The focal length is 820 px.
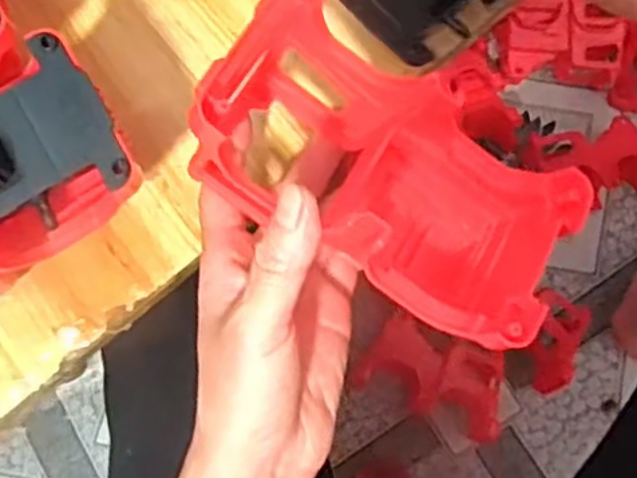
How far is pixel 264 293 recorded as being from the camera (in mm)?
315

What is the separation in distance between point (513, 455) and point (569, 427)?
0.226ft

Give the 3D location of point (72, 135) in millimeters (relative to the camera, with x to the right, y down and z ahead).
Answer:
(-102, -43, 335)

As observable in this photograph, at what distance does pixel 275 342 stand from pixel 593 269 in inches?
28.68

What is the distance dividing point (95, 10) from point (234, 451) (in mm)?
246

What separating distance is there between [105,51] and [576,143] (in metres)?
0.633

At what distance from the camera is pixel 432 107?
0.347 m

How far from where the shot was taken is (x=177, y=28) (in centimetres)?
43.3

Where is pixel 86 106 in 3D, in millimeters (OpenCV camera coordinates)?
(-97, -55, 336)

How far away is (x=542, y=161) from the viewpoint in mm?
940

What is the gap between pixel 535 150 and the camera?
0.937 meters

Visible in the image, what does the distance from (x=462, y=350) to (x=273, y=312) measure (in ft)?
1.905

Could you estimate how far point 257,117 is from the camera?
425 millimetres

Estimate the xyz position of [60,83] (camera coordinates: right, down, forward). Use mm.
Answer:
(-108, -65, 336)

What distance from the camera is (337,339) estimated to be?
0.375m

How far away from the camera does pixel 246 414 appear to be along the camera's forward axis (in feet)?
1.080

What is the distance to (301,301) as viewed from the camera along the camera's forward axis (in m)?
0.373
